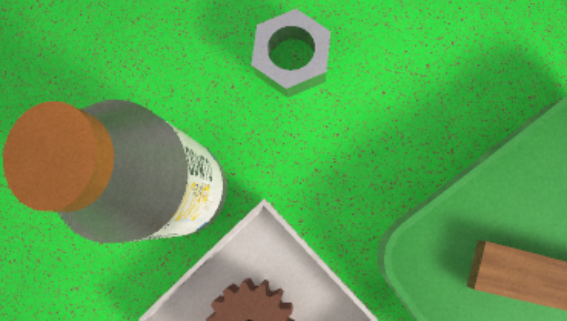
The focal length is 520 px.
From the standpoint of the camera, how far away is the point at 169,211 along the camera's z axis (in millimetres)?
182

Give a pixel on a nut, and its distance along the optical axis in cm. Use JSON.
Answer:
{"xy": [283, 33], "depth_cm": 27.7}

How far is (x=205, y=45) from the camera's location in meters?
0.291

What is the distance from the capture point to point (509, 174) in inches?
10.64

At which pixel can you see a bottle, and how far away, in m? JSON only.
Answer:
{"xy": [128, 172], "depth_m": 0.155}

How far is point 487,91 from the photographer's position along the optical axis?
279mm

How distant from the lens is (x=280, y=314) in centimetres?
24.8

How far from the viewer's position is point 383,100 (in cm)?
28.2

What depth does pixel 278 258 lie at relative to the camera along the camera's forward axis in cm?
27.2

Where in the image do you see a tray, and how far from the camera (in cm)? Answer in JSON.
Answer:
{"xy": [301, 284], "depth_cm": 27.0}

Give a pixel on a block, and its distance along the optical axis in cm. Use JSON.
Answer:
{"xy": [535, 278], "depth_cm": 24.9}
